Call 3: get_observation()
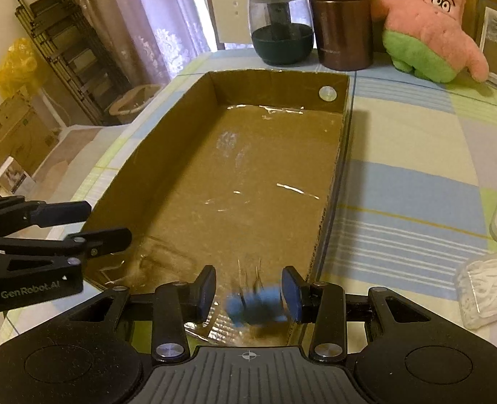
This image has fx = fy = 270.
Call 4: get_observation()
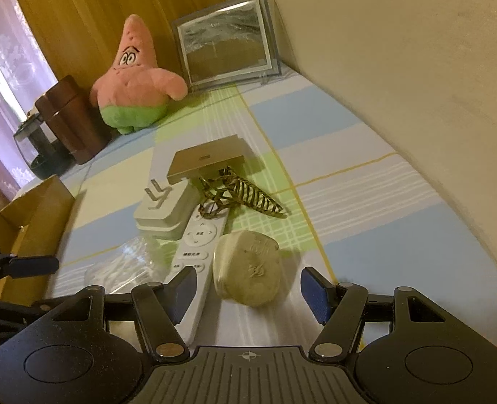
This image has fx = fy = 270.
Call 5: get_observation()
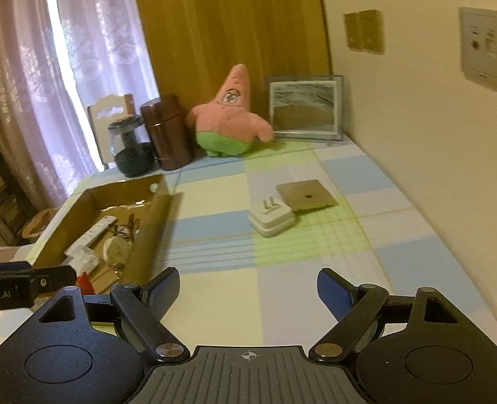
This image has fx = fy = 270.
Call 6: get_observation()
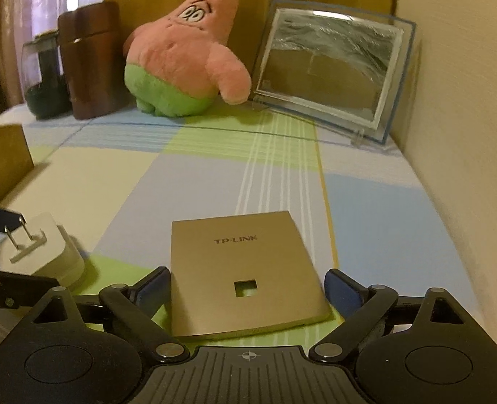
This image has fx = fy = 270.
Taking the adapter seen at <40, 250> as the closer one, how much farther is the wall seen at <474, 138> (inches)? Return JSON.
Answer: {"result_in": 1.5}
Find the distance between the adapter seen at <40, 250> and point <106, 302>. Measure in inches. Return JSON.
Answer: {"result_in": 3.9}
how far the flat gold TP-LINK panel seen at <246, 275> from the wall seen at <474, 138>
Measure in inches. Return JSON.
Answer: {"result_in": 8.7}
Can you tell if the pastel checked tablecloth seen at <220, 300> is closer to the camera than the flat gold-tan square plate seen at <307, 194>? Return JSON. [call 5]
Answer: {"result": true}
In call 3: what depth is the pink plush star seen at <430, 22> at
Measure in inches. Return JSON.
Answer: {"result_in": 11.1}
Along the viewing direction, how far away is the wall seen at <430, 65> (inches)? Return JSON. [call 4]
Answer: {"result_in": 5.8}
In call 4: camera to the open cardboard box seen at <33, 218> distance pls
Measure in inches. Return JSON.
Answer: {"result_in": 11.8}
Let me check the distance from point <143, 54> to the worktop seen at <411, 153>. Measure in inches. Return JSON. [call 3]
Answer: {"result_in": 74.5}
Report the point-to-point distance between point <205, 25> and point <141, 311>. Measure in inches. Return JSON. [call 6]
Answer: {"result_in": 13.9}
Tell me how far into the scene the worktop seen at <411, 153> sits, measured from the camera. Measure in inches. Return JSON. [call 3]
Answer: {"result_in": 11.1}
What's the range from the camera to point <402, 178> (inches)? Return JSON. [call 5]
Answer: {"result_in": 17.8}
